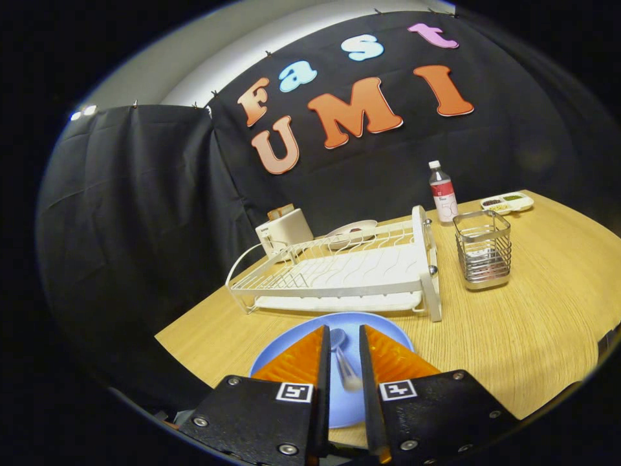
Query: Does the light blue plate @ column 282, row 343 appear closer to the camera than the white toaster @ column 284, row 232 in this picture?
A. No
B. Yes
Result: B. Yes
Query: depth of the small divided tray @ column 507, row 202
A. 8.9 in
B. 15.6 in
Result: B. 15.6 in
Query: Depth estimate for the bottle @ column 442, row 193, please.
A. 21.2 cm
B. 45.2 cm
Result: B. 45.2 cm
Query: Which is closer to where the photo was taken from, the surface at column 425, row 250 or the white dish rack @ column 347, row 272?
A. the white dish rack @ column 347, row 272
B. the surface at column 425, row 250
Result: B. the surface at column 425, row 250
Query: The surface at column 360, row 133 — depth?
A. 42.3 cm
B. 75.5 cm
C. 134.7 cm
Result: B. 75.5 cm
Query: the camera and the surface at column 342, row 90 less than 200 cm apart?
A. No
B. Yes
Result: B. Yes
